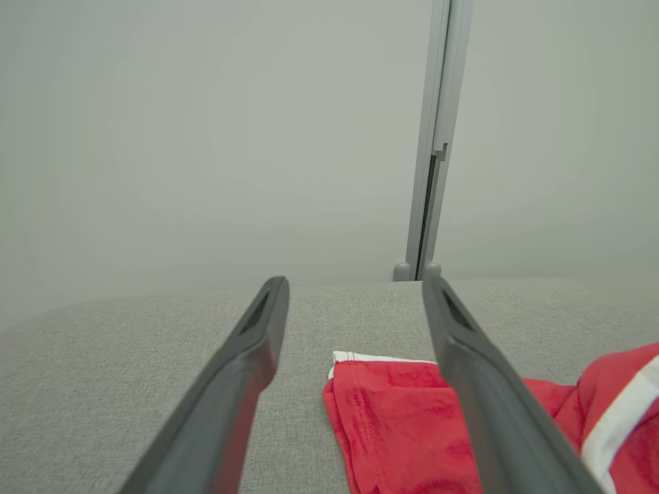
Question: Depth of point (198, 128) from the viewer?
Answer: 646 mm.

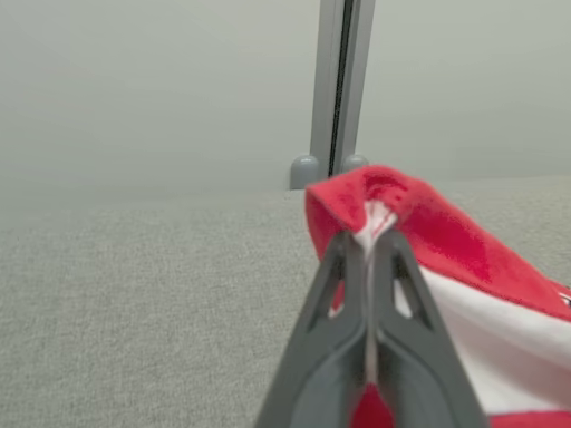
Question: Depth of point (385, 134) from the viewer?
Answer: 769 mm.

